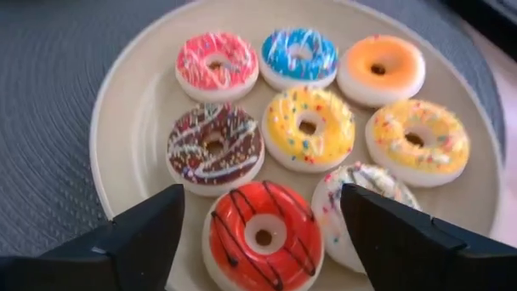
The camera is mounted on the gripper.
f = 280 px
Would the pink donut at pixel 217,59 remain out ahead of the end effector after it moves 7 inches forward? No.
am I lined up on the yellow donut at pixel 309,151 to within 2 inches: Yes.
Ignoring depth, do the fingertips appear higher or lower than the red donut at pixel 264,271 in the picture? Higher.
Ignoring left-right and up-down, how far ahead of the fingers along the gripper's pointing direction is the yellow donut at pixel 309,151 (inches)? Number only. 1.2
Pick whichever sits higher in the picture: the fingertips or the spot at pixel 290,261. The fingertips.
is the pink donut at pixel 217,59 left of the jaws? Yes.
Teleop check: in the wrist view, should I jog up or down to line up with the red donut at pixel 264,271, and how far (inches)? 0.9 down
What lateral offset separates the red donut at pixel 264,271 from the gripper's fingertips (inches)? 0.1 to the left
